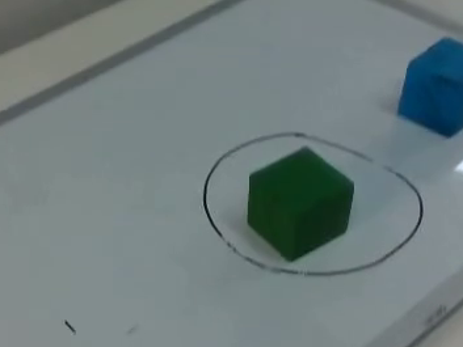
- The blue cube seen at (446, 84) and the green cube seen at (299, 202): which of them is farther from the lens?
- The blue cube
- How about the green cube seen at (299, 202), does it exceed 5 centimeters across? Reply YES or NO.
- YES
